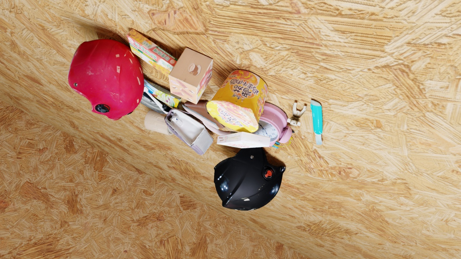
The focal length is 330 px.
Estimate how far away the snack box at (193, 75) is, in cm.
84.2
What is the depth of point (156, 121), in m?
1.265
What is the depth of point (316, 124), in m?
0.858
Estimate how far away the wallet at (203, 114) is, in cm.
109.7
